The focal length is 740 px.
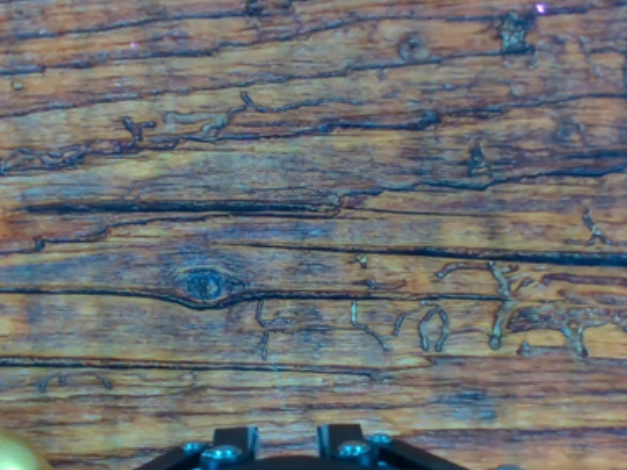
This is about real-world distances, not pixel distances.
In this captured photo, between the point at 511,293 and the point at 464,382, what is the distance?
61 mm

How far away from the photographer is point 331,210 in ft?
1.487

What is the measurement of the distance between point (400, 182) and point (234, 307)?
127 millimetres

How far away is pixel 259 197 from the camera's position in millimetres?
453

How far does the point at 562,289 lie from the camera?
45.3 cm

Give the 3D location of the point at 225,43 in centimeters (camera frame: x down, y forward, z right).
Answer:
(-11.7, 45.3, -5.4)

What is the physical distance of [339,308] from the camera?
0.454m

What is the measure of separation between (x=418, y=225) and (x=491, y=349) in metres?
0.088

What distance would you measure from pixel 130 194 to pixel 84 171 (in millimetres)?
31

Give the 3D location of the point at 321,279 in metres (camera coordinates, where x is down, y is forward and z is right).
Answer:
(0.027, 0.453, 0.005)

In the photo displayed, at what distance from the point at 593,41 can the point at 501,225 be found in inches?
4.81

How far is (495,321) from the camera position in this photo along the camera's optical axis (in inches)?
17.85

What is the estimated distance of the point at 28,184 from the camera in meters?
0.453

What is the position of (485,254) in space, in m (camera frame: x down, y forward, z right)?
(0.012, 0.453, 0.105)

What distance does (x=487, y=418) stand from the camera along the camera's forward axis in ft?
1.487

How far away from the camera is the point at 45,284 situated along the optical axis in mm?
453

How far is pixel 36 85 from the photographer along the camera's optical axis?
17.81 inches

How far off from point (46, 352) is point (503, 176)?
301 mm
